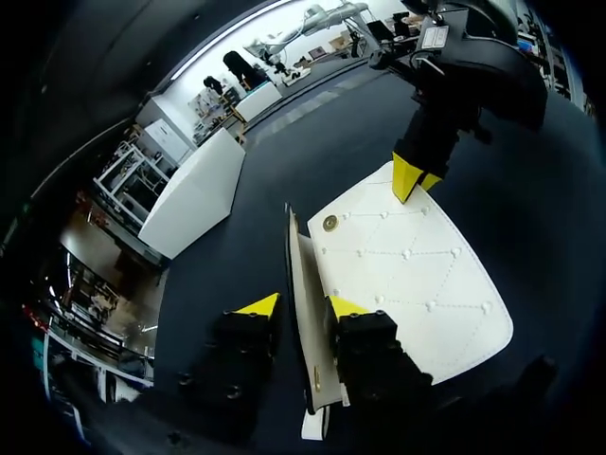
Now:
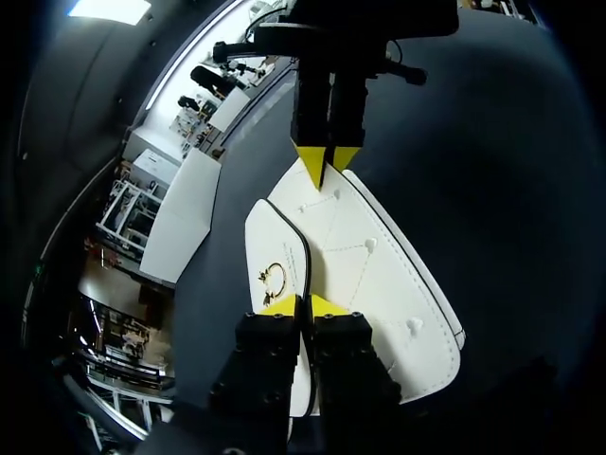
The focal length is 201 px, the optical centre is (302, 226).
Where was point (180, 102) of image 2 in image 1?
[205, 82]
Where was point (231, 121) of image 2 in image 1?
[258, 113]
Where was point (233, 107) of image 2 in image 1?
[263, 100]
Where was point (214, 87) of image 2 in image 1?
[243, 76]
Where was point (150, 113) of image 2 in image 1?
[173, 84]
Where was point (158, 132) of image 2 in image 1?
[176, 105]
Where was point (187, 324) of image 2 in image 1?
[181, 304]
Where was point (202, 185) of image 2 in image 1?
[226, 166]
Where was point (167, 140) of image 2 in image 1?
[182, 116]
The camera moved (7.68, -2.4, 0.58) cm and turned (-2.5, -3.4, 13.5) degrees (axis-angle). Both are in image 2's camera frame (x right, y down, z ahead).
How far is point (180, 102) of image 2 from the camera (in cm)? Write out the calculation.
In image 1: (205, 82)
Lens distortion: too large to triangulate
Estimated depth ≈ 384.6 cm
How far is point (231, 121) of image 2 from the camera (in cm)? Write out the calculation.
In image 1: (258, 113)
Lens distortion: too large to triangulate
Estimated depth ≈ 128.6 cm
